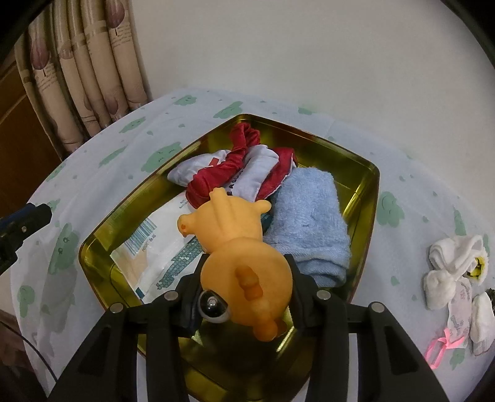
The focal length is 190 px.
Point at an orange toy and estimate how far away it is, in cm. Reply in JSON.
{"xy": [244, 271], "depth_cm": 7.4}
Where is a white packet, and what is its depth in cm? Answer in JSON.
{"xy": [155, 257], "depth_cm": 13.0}
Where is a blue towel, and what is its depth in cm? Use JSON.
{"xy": [308, 228], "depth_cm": 14.0}
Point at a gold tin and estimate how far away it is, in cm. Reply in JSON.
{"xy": [227, 366], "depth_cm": 10.2}
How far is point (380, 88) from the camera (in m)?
0.20
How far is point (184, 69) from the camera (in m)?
0.41
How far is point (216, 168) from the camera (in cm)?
14.5
